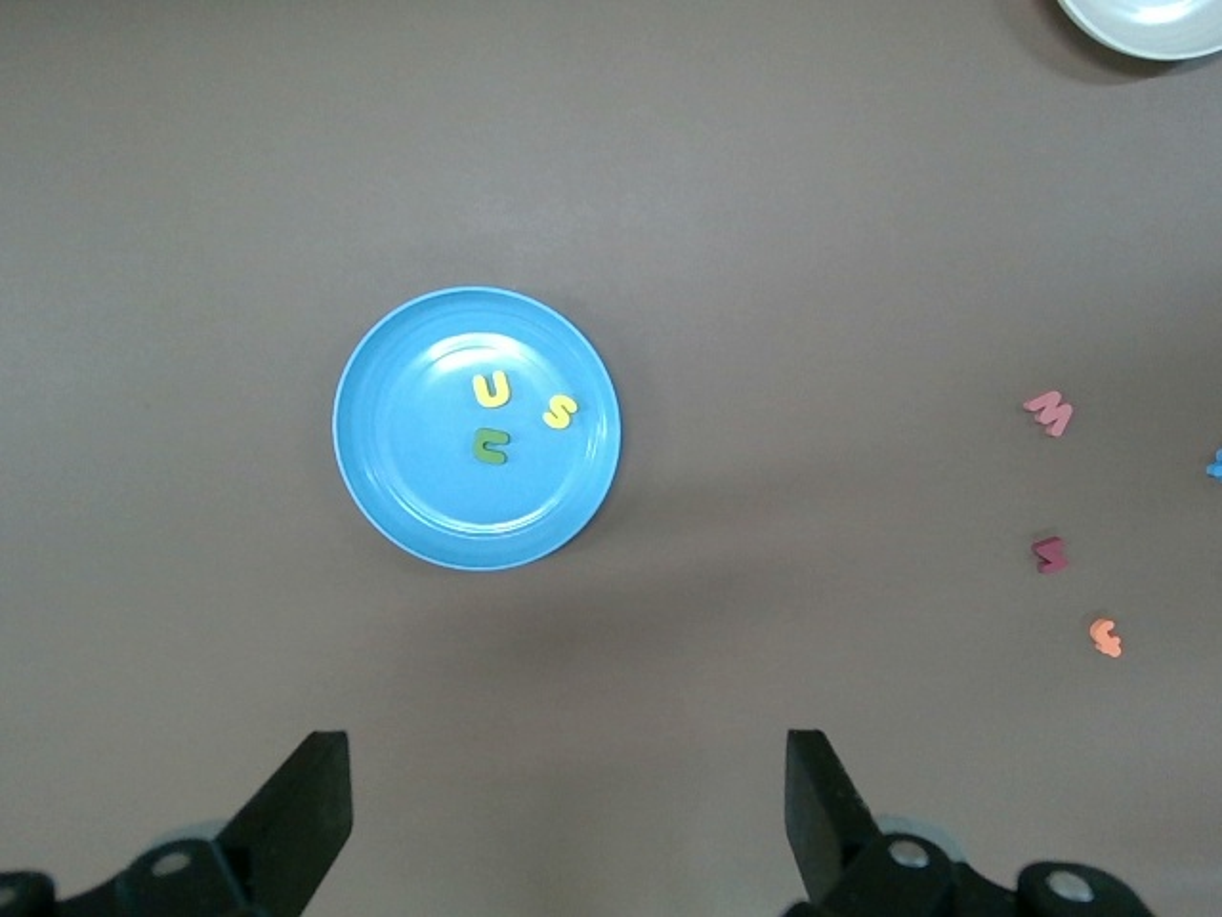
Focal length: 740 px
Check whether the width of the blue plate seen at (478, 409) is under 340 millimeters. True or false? True.
